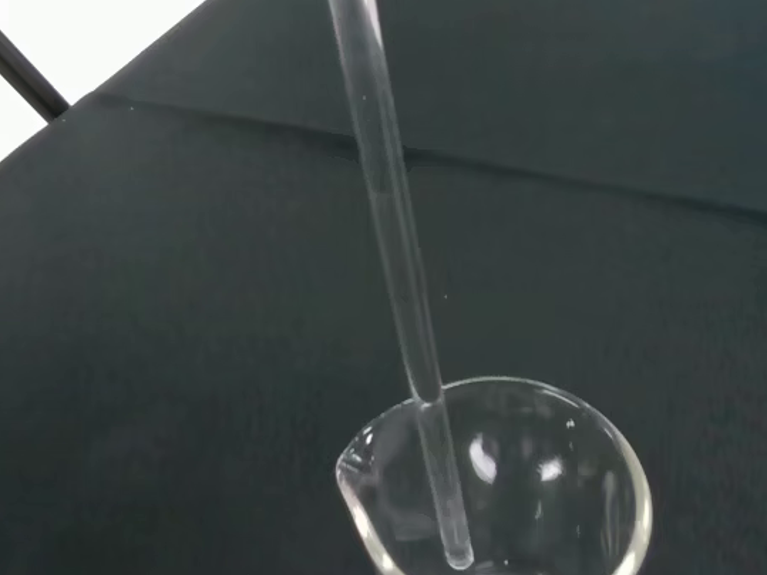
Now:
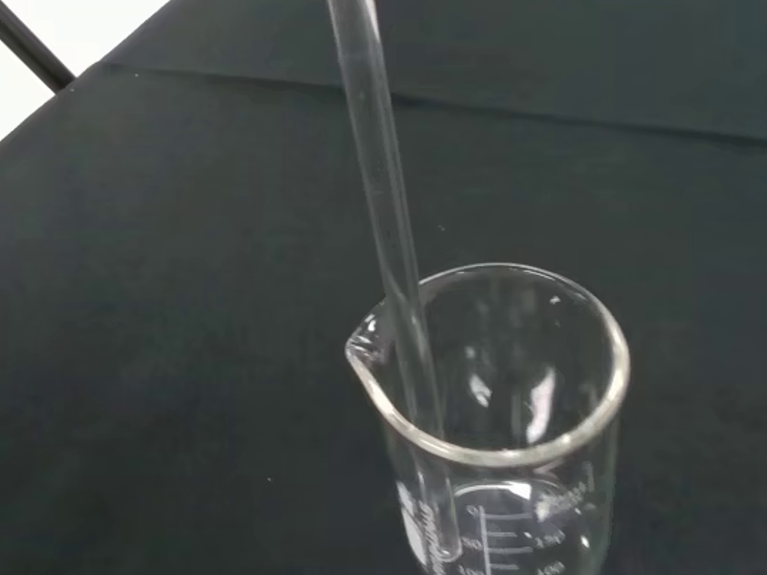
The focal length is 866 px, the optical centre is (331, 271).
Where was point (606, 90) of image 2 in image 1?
[623, 152]
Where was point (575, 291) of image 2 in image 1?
[599, 424]
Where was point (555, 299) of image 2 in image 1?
[570, 423]
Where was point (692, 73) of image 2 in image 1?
[714, 138]
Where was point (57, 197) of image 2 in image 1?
[41, 239]
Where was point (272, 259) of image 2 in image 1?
[264, 323]
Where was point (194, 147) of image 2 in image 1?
[187, 191]
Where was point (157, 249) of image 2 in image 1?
[142, 304]
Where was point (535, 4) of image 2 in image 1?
[551, 53]
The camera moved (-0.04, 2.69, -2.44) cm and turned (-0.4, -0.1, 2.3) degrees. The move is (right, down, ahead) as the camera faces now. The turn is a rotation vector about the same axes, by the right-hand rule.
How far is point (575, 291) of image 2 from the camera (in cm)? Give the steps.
Match in image 1: (599, 424)
Lens distortion: small
With the camera's turn undone = (599, 424) rotated by (0.4, 0.1, -2.3) degrees = (606, 407)
Disparity in y = 407 - 291 = 116 px
Pixels from centre = 407 - 271 = 136 px
Depth = (focal length * move down - pixels from centre * move ahead) / disparity = (866 * 2.69 - 136 * (-2.44)) / 116 = (2329.54 - (-331.84)) / 116 = 2661.38 / 116 = 22.9 cm
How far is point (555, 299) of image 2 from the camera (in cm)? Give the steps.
Match in image 1: (570, 423)
Lens distortion: small
With the camera's turn undone = (570, 423) rotated by (0.4, 0.1, -2.3) degrees = (577, 407)
Disparity in y = 407 - 299 = 108 px
Pixels from centre = 407 - 271 = 136 px
Depth = (focal length * move down - pixels from centre * move ahead) / disparity = (866 * 2.69 - 136 * (-2.44)) / 108 = (2329.54 - (-331.84)) / 108 = 2661.38 / 108 = 24.6 cm
